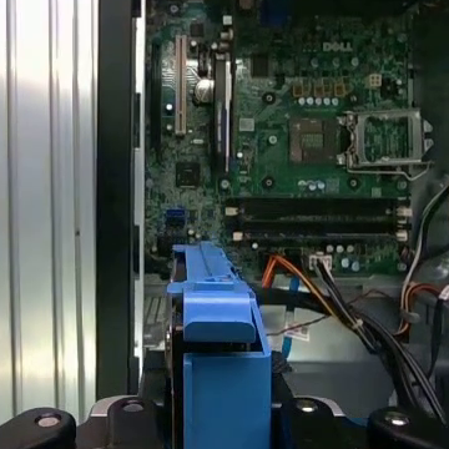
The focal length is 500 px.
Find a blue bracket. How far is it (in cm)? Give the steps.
Location: (227, 381)
Opposite edges: (184, 358), (270, 351)
Apparent size = sqrt((270 - 184)^2 + (358 - 351)^2) = 86 px
Physical size ≈ 2.1 cm
Distance = focal length * physical size / apparent size = 500 * 2.1 / 86 = 12.2 cm
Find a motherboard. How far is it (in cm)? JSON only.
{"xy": [286, 129], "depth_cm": 43.6}
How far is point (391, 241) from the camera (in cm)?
43.2
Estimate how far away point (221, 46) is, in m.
0.381
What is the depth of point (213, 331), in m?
0.120
